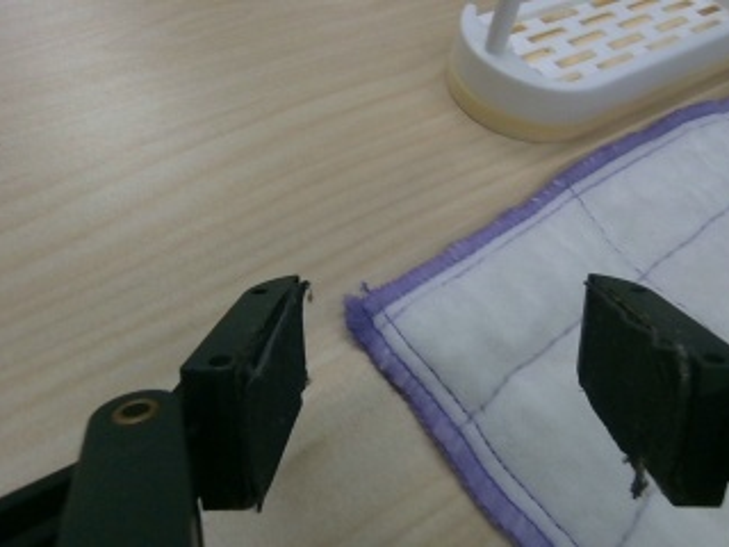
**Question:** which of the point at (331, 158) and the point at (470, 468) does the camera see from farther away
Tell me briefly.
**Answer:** Probably the point at (331, 158).

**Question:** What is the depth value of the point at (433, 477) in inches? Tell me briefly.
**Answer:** Its depth is about 4.9 inches.

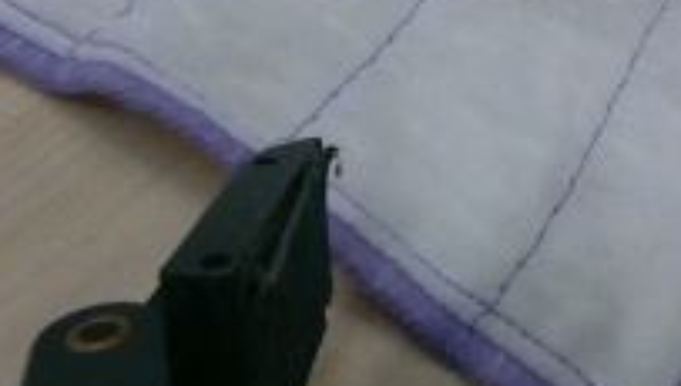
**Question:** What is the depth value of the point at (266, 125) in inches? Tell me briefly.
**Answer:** Its depth is about 5.4 inches.

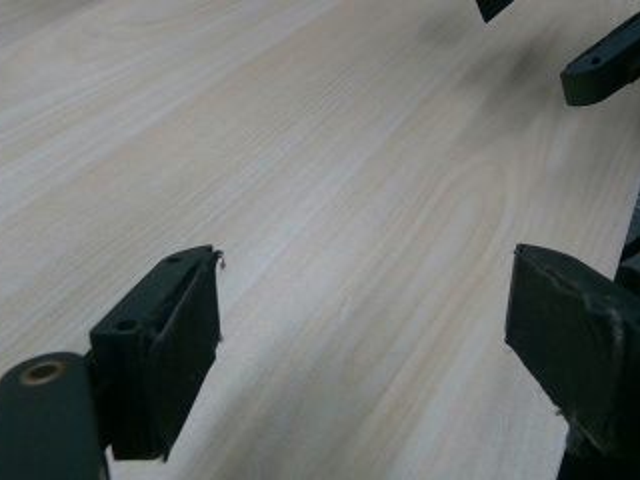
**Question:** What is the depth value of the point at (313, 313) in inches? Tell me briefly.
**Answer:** Its depth is about 5.6 inches.

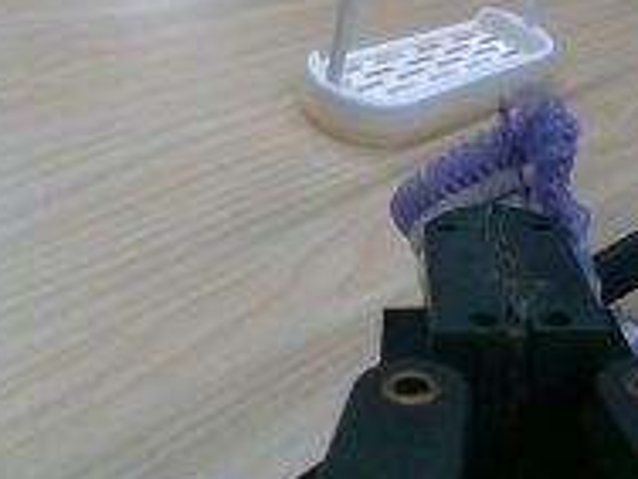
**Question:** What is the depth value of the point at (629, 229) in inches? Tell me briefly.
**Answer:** Its depth is about 13.2 inches.

